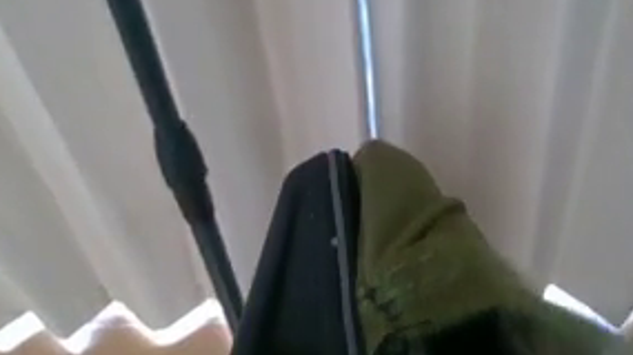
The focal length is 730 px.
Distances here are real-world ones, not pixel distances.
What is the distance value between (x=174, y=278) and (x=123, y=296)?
4.52 inches

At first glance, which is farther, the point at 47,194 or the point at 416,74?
the point at 47,194

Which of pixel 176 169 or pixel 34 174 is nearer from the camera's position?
pixel 176 169

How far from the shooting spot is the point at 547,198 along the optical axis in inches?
38.71

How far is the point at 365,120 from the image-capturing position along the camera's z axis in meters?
0.862

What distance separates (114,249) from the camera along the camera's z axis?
1.122 m

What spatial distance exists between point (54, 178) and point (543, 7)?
26.38 inches

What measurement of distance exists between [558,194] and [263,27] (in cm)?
46.4

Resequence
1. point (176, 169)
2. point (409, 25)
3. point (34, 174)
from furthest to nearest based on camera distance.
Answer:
point (34, 174) → point (409, 25) → point (176, 169)

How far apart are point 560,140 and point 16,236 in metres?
0.798

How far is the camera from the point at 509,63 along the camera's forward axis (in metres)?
0.812

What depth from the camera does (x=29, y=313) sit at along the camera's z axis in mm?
1289

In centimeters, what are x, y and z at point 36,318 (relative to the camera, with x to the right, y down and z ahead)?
(-50.6, 25.3, 129.0)

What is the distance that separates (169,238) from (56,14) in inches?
17.24

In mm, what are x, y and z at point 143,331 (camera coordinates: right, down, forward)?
(-325, 286, 1342)

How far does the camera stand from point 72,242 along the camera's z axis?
3.735ft

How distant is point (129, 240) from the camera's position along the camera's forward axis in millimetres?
1099

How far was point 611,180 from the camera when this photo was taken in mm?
975

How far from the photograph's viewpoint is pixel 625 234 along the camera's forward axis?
1.047m

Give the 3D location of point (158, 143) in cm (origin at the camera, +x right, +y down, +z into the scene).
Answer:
(-10.9, -2.4, 50.1)

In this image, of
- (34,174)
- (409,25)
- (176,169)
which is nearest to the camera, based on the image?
(176,169)

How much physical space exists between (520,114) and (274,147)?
0.314m
